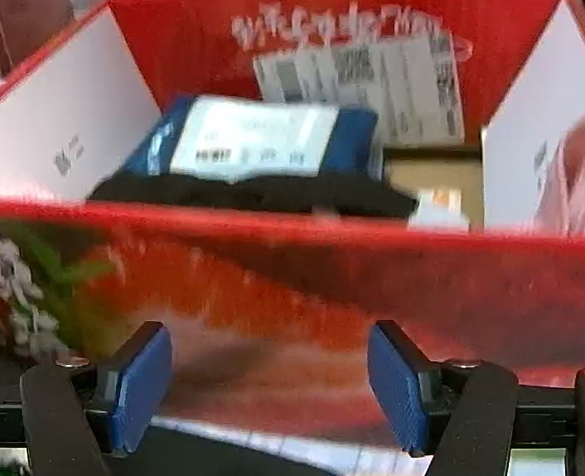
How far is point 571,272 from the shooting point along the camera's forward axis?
16.9cm

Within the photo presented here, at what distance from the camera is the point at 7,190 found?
29.7cm

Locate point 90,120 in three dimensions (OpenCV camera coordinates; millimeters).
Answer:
(-125, -72, 366)

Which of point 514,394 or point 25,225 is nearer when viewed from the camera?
point 514,394

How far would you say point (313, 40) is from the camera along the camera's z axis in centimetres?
37.5

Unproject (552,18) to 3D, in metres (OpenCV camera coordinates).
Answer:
(0.155, -0.127, 0.327)

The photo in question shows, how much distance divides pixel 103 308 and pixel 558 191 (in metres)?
0.185

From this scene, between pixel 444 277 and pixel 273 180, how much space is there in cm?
12.6

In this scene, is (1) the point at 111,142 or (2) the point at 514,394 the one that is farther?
(1) the point at 111,142

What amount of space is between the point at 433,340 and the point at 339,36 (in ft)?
0.761

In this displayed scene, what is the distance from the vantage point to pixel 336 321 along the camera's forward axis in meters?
0.205

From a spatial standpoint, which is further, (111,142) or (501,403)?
(111,142)

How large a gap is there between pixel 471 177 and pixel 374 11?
0.404ft

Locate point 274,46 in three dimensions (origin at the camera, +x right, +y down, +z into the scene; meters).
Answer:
(-0.011, -0.123, 0.384)

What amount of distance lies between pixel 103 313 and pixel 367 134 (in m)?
0.193

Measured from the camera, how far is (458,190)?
382mm

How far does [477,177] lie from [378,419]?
20.4 cm

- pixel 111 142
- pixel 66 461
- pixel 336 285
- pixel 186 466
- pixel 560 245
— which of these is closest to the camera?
pixel 66 461

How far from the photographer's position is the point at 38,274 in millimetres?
231

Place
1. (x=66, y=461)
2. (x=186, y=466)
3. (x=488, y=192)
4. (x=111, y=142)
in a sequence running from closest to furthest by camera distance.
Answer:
(x=66, y=461), (x=186, y=466), (x=488, y=192), (x=111, y=142)

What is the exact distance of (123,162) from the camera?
0.390 meters

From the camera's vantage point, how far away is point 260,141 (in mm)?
351

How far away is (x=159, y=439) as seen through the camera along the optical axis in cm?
23.7
